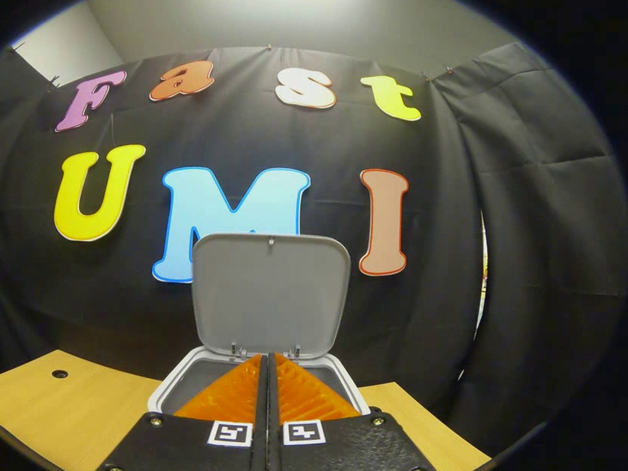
Q: Could you tell me how far apart the surface at (460, 295) and the surface at (102, 149) really are?
A: 1136 mm
Q: Out of the surface at (202, 84) and the surface at (164, 316), which is closer in?
A: the surface at (164, 316)
Q: What distance is the surface at (460, 295) from the camera at?
A: 609 mm
Q: Distance of the surface at (190, 151) from the lens?
A: 504 mm
Q: The surface at (102, 149) is how far from the camera?
A: 446 mm
Q: Work out how far the surface at (269, 189) is from the camera's viewpoint.
A: 515 mm
Q: Distance, the surface at (128, 224) to the surface at (202, 84)?
A: 525 mm
Q: how far away is the surface at (128, 224) from the camera in this shot
A: 446 mm
